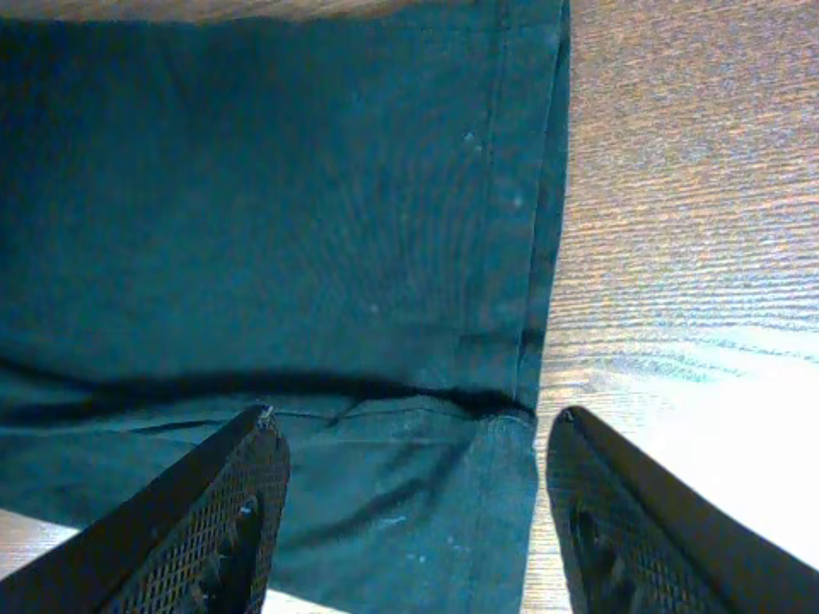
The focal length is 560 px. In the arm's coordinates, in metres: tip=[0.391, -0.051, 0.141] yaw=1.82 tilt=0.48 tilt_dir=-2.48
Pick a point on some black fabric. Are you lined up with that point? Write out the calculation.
Black fabric: at (217, 219)
Spot straight below the gripper: (486, 387)
Error right in the picture ≈ -0.125 m
Error up in the picture ≈ 0.075 m
Picture right, in the arm's axes = (cos(yaw), sin(yaw)) = (cos(1.82), sin(1.82)) = (-0.247, 0.969)
Picture up, in the arm's axes = (-sin(yaw), cos(yaw)) = (-0.969, -0.247)
Move = error right · picture right + error up · picture up = -0.125 · (-0.247, 0.969) + 0.075 · (-0.969, -0.247) = (-0.042, -0.140) m
Target = tip + move = (0.391, -0.051) + (-0.042, -0.140) = (0.349, -0.191) m
Distance to move = √((-0.042)² + (-0.140)²) = 0.146 m
Lined up (within 0.02 m)? 0.146 ≥ 0.02, so no
